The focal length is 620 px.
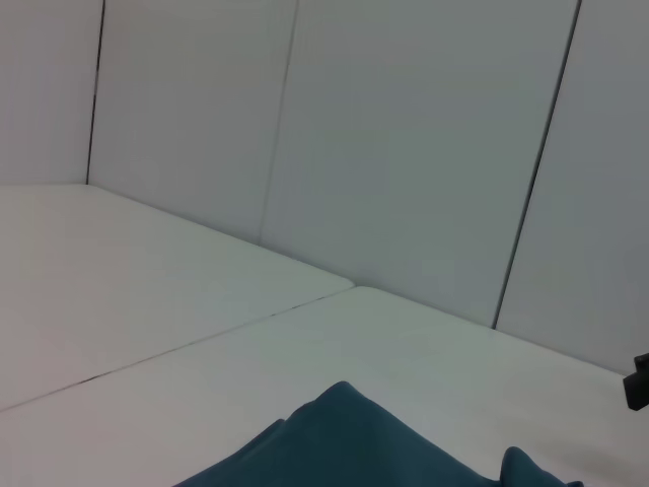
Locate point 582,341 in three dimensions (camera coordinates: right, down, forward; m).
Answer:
(0.319, 0.113, 0.751)

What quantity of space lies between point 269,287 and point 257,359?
0.220 m

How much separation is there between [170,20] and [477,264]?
634mm

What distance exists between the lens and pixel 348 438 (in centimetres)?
46.0

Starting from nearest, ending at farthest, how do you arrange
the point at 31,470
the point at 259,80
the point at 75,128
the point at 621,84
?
the point at 31,470
the point at 621,84
the point at 259,80
the point at 75,128

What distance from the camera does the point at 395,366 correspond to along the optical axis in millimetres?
618

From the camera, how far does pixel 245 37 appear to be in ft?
3.141

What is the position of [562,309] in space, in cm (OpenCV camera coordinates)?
(29.8, 7.6, 75.9)

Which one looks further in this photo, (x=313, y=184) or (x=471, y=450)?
(x=313, y=184)

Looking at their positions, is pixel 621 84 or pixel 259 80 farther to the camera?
pixel 259 80

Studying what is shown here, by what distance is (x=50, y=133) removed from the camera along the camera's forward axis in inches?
41.66

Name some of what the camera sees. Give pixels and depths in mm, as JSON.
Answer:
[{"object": "shirt", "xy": [355, 446], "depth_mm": 453}]

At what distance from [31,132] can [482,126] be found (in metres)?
0.722

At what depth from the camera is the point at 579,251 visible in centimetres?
74.4

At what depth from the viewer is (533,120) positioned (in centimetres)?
75.7

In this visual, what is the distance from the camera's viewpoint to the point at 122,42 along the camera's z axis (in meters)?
1.074

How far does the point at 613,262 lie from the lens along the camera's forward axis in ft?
2.385

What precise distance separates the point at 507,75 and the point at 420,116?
0.120 m
